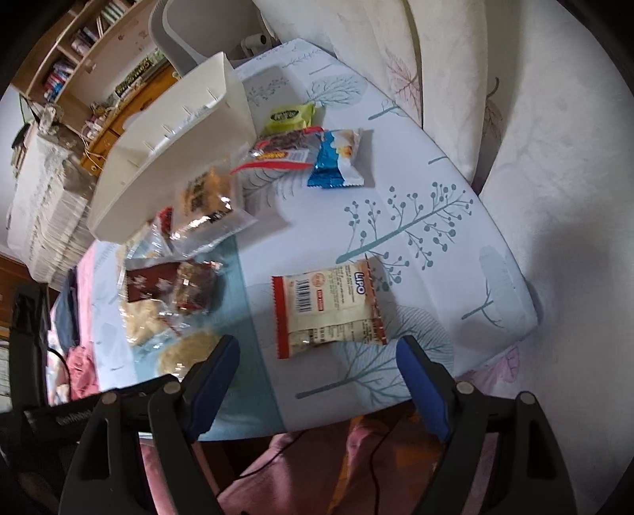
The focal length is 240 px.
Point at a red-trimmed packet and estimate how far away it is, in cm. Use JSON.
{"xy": [331, 304], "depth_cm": 18.0}
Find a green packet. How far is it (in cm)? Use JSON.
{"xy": [285, 119], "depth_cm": 25.0}
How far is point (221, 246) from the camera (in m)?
0.248
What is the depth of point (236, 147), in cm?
25.2
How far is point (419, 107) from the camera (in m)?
0.182
